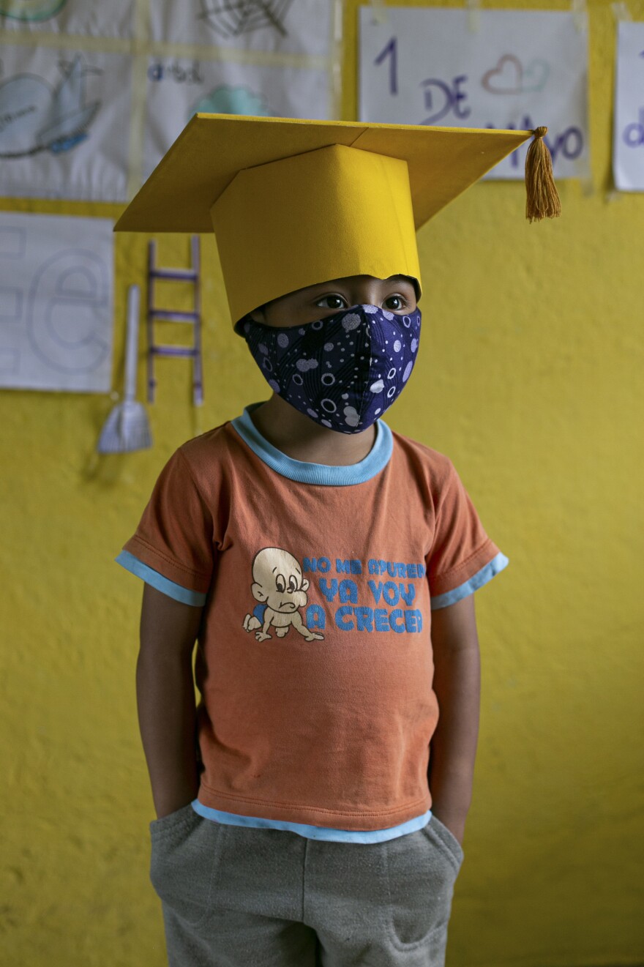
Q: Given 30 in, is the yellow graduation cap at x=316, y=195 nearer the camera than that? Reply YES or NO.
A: NO
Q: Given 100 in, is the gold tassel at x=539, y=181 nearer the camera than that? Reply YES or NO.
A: YES
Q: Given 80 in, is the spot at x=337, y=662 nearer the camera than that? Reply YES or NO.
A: YES
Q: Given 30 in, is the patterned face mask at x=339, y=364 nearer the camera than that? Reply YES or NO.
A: NO
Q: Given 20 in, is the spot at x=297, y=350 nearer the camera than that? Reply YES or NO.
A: NO
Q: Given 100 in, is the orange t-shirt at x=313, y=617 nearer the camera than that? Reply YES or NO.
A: YES
